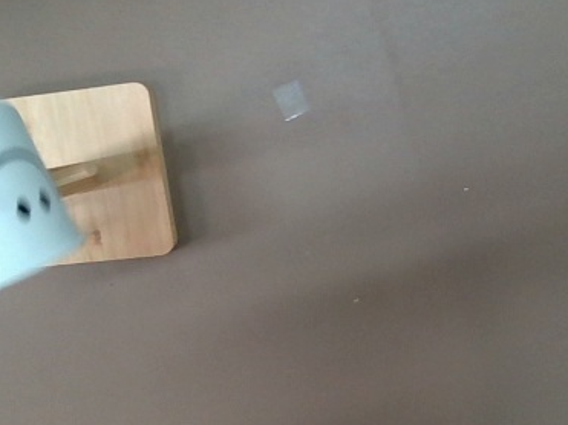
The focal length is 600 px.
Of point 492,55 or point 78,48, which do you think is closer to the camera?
point 492,55

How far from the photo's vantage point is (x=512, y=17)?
0.493m

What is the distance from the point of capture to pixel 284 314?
22.35 inches

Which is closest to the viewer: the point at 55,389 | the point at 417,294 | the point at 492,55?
the point at 492,55

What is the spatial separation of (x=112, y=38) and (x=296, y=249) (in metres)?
0.252

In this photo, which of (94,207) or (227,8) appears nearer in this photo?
(227,8)

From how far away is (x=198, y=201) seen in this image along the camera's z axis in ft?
1.840

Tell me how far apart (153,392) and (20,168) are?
14.14 inches

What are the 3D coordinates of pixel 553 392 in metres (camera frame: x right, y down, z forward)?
(0.257, 0.171, 0.542)

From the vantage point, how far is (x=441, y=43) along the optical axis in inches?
19.89

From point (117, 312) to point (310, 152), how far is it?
0.817 ft

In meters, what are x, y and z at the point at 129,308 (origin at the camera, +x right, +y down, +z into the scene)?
(-0.151, 0.095, 0.590)

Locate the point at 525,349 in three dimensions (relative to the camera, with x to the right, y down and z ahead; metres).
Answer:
(0.228, 0.129, 0.539)

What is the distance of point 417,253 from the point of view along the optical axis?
539 millimetres

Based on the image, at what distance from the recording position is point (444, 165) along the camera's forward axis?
0.522 metres

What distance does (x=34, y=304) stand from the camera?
1.984ft

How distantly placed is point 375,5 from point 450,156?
0.145m

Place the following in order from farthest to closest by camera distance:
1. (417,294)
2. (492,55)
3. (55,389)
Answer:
1. (55,389)
2. (417,294)
3. (492,55)

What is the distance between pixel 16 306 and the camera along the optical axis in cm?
60.7

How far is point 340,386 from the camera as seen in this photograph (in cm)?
57.2

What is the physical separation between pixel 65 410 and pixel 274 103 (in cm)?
38.4

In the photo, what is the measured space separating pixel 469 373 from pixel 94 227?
0.383m

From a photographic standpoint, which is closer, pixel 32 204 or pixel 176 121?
pixel 32 204
